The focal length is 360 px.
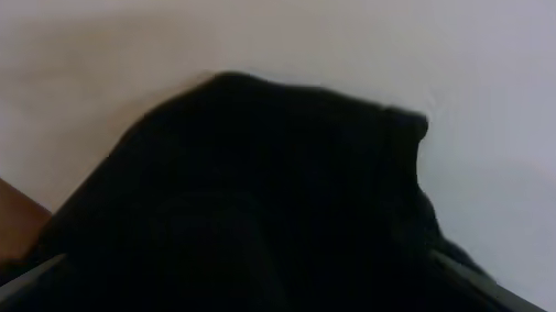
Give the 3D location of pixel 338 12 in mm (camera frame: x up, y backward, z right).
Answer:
(52, -129, 22)

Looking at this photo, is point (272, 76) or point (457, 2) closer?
point (457, 2)

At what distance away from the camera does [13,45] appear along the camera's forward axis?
0.676ft

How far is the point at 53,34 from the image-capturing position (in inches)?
7.37

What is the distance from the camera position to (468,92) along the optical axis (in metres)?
0.129

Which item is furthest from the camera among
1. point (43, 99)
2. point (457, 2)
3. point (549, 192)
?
point (43, 99)

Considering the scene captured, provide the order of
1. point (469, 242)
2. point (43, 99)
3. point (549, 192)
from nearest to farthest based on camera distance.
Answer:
point (549, 192) → point (469, 242) → point (43, 99)

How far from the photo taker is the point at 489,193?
144 mm

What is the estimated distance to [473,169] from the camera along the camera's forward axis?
142 millimetres

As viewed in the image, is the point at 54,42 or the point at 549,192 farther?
the point at 54,42

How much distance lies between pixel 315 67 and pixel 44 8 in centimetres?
15.2

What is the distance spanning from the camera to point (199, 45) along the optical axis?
156 millimetres

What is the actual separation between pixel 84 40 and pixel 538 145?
0.208 metres

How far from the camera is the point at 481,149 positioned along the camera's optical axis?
0.137m

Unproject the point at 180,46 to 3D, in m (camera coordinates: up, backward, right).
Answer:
(0.051, -0.161, -0.045)

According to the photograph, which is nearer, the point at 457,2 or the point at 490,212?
the point at 457,2

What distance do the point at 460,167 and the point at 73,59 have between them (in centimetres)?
20.1

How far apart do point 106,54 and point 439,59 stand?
157 millimetres

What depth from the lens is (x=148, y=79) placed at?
0.178 metres

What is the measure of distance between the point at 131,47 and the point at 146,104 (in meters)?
0.031

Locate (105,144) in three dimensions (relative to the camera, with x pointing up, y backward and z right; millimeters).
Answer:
(7, -221, -111)

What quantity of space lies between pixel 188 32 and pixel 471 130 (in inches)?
4.75

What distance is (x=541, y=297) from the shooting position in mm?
156
